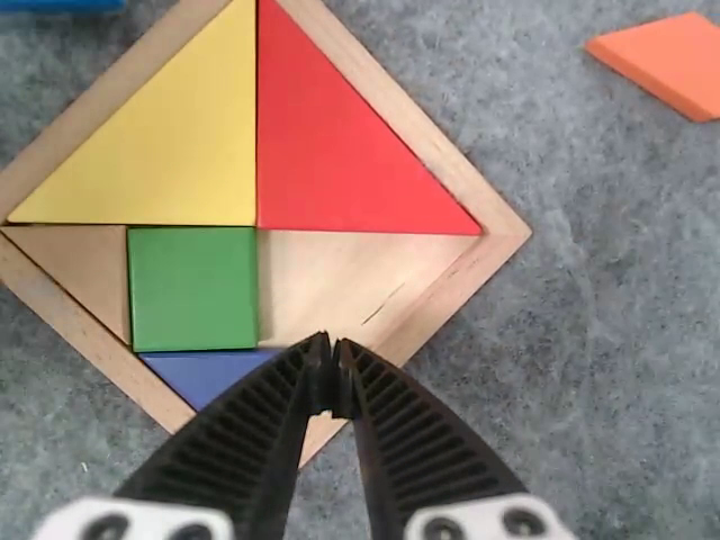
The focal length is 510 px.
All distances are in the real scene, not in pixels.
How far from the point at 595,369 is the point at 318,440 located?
0.10 m

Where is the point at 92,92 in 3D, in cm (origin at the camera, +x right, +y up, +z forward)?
(-7.5, 5.0, 14.8)

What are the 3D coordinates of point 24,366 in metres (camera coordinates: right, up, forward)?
(-0.102, -0.031, 0.158)

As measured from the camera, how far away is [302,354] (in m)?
0.12

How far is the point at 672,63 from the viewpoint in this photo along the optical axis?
0.17m

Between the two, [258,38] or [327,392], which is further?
[258,38]

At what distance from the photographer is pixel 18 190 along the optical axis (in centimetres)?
14.7

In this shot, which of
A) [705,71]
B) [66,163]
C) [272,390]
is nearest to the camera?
[272,390]

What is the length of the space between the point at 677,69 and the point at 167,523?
0.633 feet

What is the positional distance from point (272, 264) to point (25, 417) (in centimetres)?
9.0

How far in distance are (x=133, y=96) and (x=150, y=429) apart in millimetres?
102

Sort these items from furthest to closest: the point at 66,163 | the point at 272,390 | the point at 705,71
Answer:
the point at 705,71 > the point at 66,163 > the point at 272,390

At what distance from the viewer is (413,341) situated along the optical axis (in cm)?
16.5

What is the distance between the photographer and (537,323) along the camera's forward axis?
17.4 centimetres

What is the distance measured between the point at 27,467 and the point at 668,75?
0.790ft

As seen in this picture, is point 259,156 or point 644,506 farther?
point 644,506

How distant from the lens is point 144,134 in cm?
14.8

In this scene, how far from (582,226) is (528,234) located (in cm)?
2.2

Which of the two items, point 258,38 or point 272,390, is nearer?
point 272,390

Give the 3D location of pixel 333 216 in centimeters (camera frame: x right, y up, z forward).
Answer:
(-0.7, 1.5, 15.5)

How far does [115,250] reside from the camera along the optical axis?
5.94 inches

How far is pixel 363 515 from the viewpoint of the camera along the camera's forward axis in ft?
0.56

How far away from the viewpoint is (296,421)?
0.11m
